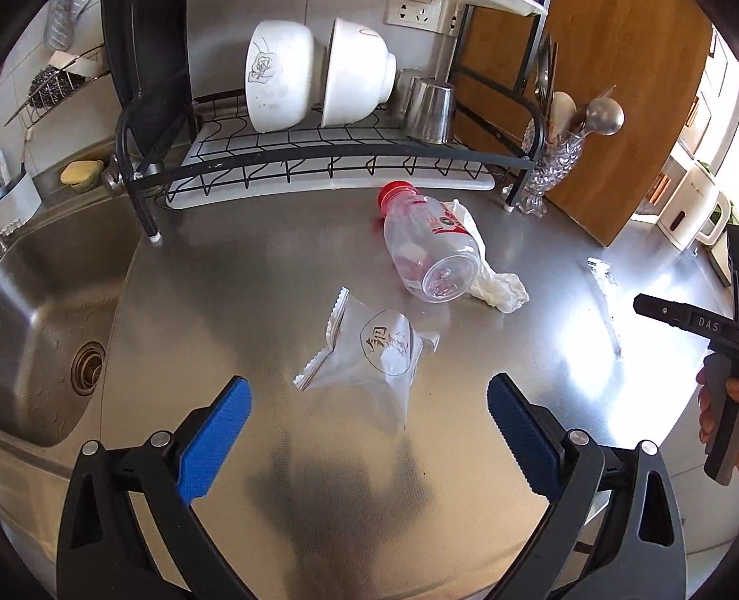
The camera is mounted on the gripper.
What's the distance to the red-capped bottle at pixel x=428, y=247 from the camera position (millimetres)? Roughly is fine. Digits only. 184
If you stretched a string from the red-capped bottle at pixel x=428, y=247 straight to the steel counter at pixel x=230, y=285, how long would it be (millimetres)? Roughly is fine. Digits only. 153
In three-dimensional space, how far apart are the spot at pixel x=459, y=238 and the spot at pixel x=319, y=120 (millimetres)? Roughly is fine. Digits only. 274
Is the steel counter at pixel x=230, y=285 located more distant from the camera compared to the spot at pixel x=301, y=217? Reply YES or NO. NO
